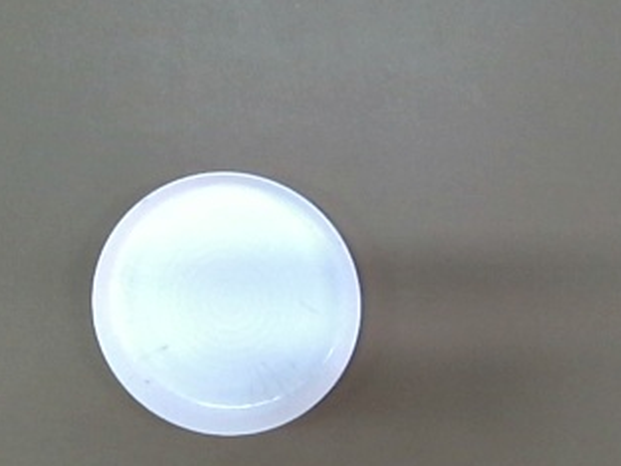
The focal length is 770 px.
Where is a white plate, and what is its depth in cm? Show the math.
Pixel: (225, 301)
Edges: (92, 304), (359, 304)
Size in the image = 359 - 92 = 267 px
Physical size: about 18.4 cm
Depth = focal length * physical size / size in the image = 770 * 18.4 / 267 = 53.1 cm
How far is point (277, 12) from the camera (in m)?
0.515
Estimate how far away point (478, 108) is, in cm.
52.3
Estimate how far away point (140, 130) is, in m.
0.529
